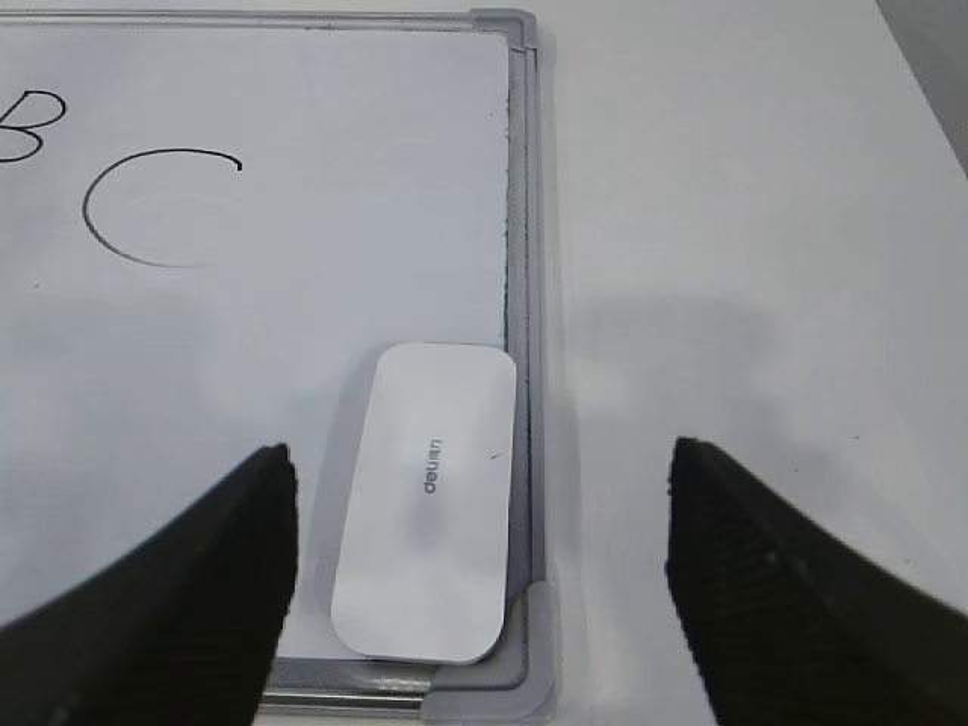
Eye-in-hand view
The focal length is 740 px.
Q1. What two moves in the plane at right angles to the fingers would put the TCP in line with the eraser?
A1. To center the eraser on the tool axis, the gripper moves 0.018 meters to the left and 0.098 meters down.

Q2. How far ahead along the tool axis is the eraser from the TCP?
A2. The axial distance from the jaws to the eraser is 0.128 meters.

